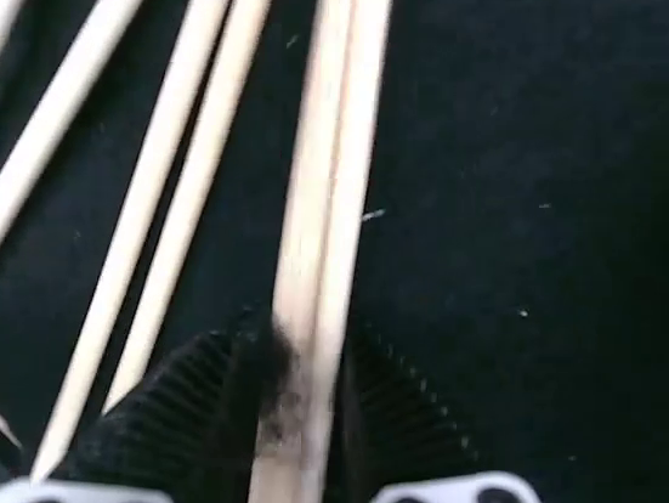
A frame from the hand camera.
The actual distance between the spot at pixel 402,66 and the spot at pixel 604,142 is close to 4 cm.
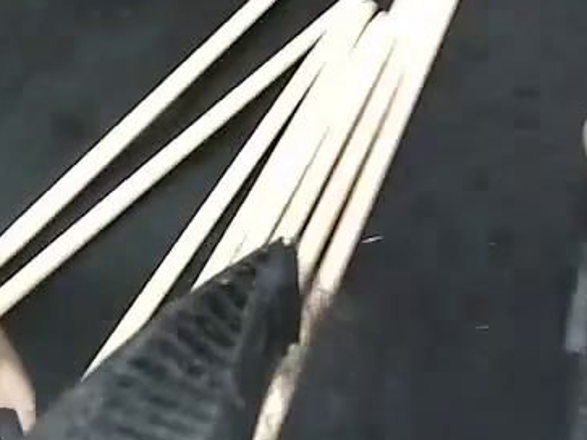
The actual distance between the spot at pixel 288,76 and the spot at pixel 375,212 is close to 5 cm.
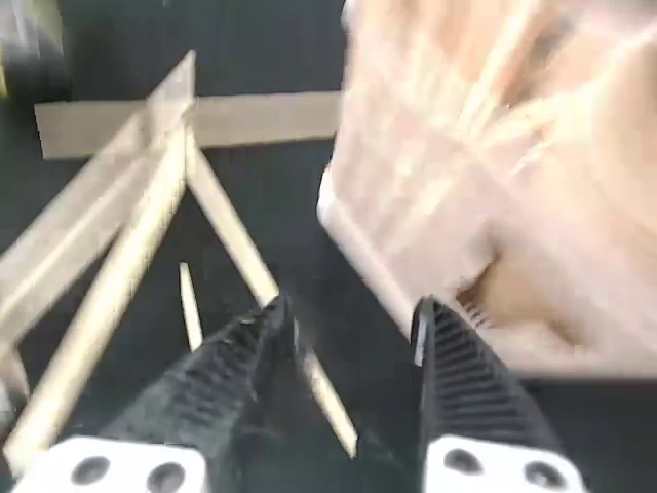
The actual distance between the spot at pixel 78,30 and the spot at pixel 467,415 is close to 33 cm.
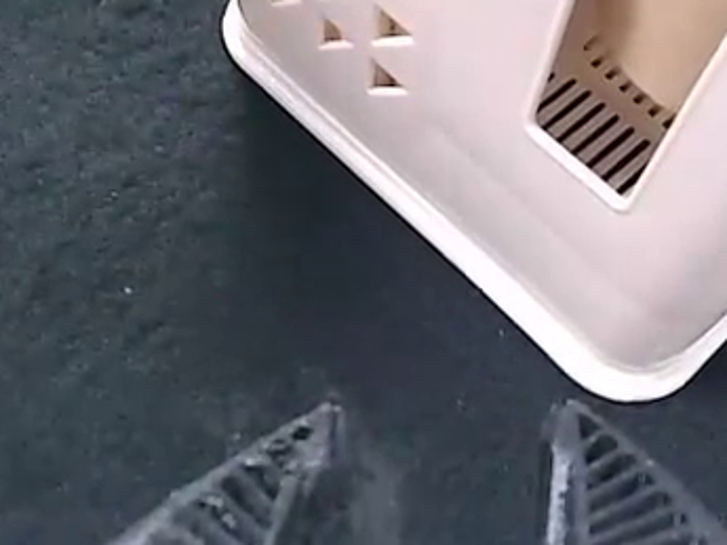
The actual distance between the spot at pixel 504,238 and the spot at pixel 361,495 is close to 6 cm.
